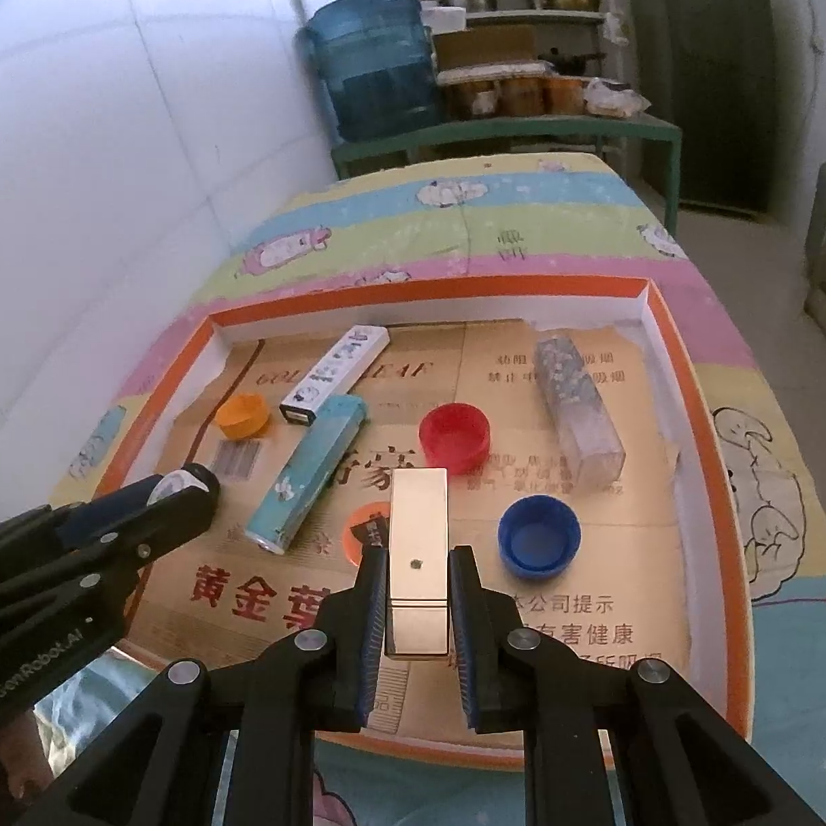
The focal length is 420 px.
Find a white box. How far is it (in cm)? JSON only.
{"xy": [334, 376], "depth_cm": 21.7}
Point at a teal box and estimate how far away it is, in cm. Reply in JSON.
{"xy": [309, 481], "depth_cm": 17.6}
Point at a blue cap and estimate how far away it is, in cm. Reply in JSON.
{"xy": [539, 535], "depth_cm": 14.9}
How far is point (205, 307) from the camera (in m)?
0.362
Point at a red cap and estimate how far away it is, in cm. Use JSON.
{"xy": [455, 436], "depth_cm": 18.0}
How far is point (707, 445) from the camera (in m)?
0.135
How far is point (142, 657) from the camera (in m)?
0.124
